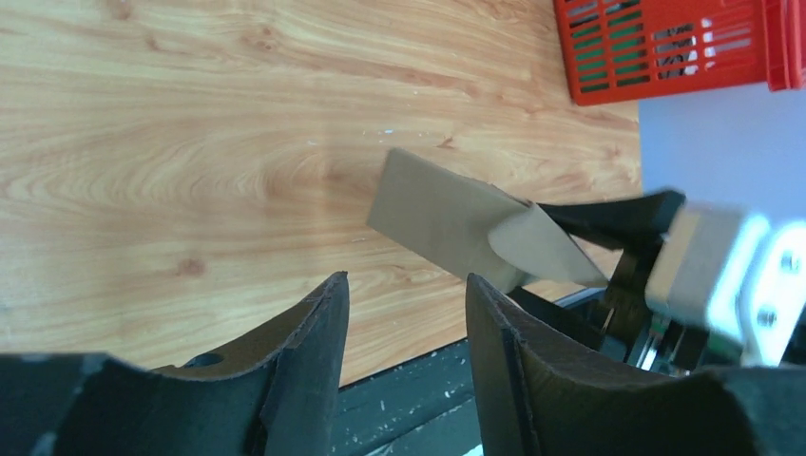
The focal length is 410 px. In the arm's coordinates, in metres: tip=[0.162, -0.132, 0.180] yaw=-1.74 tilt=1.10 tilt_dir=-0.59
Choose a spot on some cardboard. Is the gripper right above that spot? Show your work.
Cardboard: pixel (479, 232)
Spot straight below the gripper: (246, 266)
Error right in the image ~ 0.076 m
Error up in the image ~ 0.022 m
Image right, in the arm's axes = (cos(yaw), sin(yaw)) = (cos(-1.74), sin(-1.74)) = (-0.168, -0.986)
Image up, in the arm's axes = (-sin(yaw), cos(yaw)) = (0.986, -0.168)
Move = error right * image right + error up * image up = 0.076 * (-0.168, -0.986) + 0.022 * (0.986, -0.168) = (0.009, -0.079) m
New position = tip + move = (0.162, -0.132) + (0.009, -0.079) = (0.171, -0.211) m
Length of the move = sqrt(0.009**2 + (-0.079)**2) = 0.080 m
Lined up (within 0.02 m)? 0.080 >= 0.02, so no
